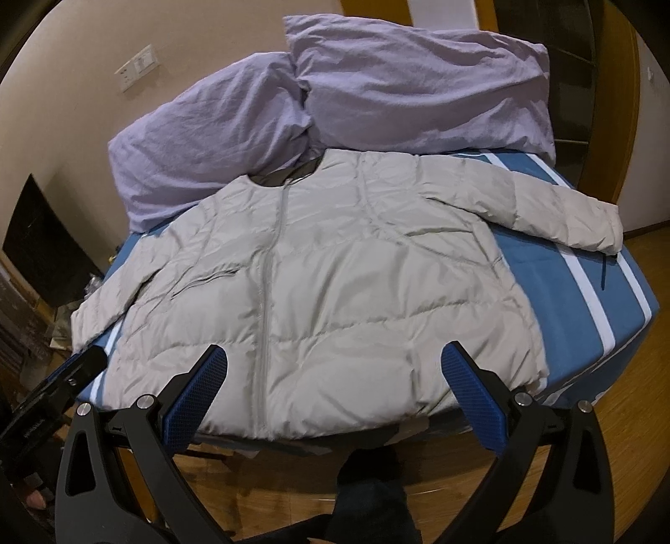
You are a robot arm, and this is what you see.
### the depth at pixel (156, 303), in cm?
That's 32.8 cm.

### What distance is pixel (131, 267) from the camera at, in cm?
Around 42.1 cm.

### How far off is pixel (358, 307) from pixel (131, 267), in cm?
roughly 48.4 cm

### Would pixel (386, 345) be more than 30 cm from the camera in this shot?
No.

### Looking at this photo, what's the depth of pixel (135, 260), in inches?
That's 17.0 in.

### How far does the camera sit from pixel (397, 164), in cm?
Depth: 44.8 cm.

